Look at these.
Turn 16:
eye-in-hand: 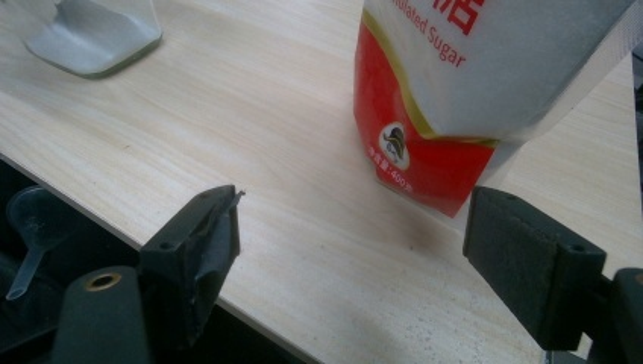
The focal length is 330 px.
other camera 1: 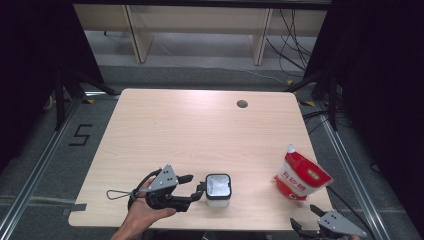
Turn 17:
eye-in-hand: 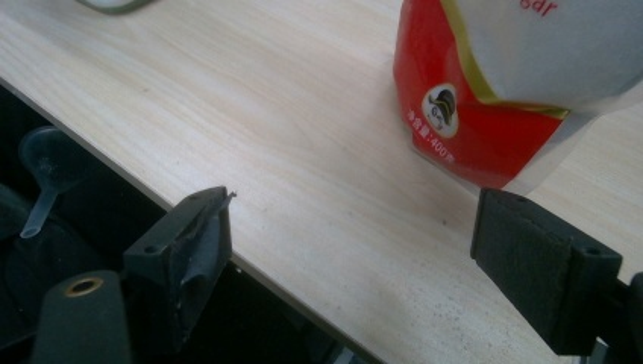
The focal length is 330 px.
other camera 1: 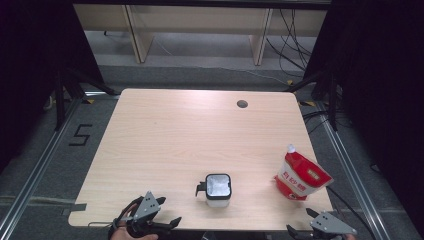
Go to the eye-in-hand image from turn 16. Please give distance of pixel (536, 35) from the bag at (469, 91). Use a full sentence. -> The Euclidean distance from pixel (536, 35) to the bag at (469, 91) measures 2.3 cm.
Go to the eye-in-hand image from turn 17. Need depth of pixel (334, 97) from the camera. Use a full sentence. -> The range from the camera to pixel (334, 97) is 18.9 cm.
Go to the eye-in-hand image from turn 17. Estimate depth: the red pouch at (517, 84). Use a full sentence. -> The camera is separated from the red pouch at (517, 84) by 10.2 cm.
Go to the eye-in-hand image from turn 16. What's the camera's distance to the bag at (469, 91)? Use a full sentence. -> The camera depth at the bag at (469, 91) is 10.5 cm.
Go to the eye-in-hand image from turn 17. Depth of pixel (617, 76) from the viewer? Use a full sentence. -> Pixel (617, 76) appears at a camera distance of 8.7 cm.
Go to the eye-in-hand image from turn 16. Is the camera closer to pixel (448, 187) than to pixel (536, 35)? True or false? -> False.
